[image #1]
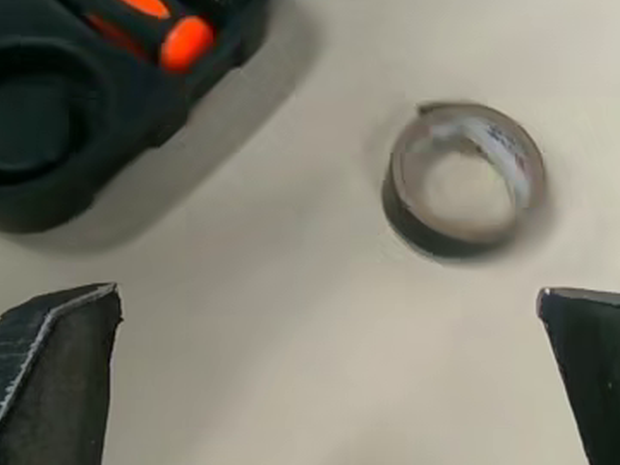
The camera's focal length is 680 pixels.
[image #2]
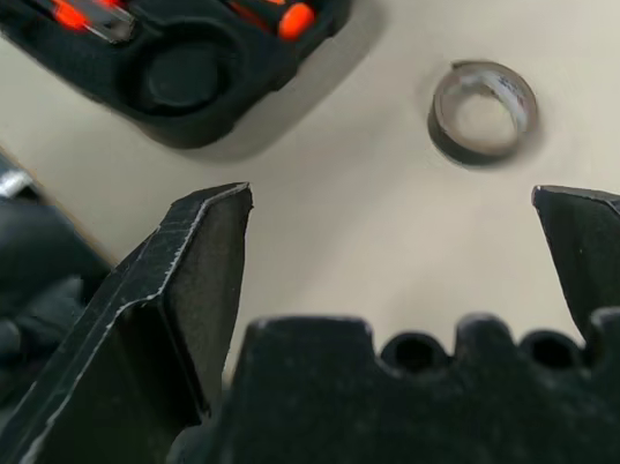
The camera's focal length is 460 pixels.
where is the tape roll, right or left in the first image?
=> right
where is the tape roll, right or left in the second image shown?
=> right
